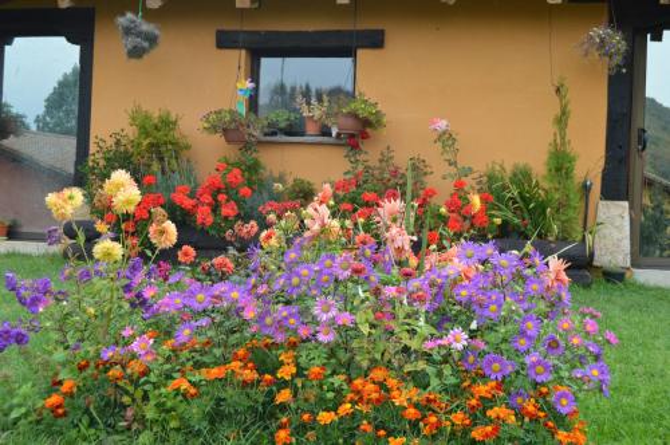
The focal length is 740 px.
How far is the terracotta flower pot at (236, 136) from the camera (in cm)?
668.8
